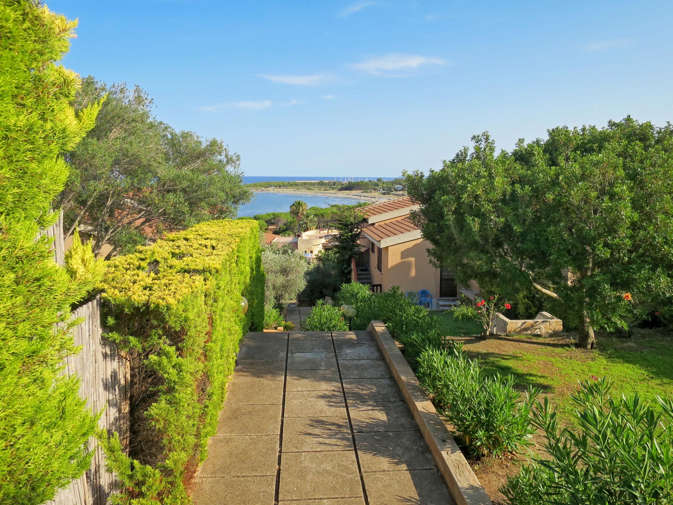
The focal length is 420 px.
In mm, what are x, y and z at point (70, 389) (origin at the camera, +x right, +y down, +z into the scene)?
(-1731, 891, 2752)

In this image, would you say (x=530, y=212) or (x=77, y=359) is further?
(x=530, y=212)

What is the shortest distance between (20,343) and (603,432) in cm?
383

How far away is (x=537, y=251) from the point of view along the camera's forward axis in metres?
8.96

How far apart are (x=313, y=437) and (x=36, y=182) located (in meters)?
4.30

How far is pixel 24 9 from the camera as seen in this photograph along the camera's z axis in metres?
2.45

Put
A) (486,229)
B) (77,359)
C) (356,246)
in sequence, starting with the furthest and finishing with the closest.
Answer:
1. (356,246)
2. (486,229)
3. (77,359)

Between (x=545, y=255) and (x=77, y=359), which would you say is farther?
(x=545, y=255)

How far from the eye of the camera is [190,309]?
397cm

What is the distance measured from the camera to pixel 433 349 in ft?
24.8

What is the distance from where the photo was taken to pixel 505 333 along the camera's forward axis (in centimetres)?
1415

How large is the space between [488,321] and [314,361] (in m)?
7.19

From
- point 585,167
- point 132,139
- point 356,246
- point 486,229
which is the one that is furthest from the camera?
point 356,246

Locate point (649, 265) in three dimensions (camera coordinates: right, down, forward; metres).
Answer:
(5.32, 0.21, 7.18)

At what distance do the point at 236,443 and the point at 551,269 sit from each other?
731cm

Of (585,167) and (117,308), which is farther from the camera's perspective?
(585,167)

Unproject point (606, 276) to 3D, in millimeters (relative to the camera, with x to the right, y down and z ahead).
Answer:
(4757, 415, 7461)

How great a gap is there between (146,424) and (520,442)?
407cm

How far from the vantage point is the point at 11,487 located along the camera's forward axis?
2354 millimetres

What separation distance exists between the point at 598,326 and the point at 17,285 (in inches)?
333

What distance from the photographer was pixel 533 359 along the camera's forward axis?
1074 centimetres

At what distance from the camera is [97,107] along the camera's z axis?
3.08 metres

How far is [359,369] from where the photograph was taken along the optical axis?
775 centimetres
